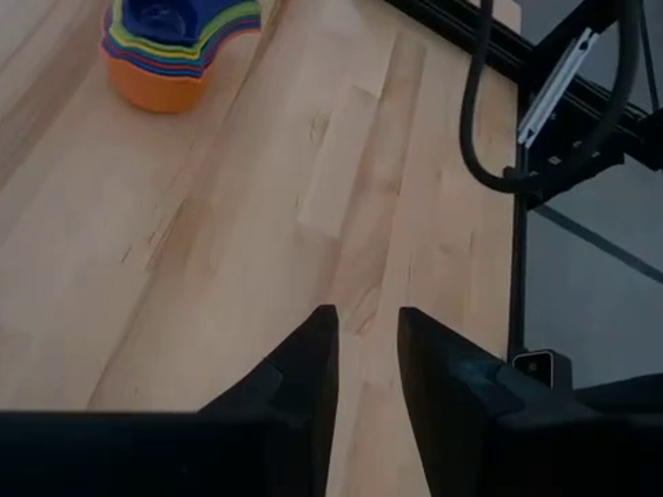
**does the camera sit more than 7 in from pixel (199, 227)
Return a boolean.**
true

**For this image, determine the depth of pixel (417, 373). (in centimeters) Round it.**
roughly 9 cm

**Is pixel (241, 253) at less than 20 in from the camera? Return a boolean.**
true

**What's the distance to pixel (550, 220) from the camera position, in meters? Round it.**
roughly 1.88 m

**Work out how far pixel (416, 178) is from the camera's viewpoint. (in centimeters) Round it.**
roughly 48 cm

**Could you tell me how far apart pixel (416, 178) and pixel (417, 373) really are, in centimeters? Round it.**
roughly 41 cm

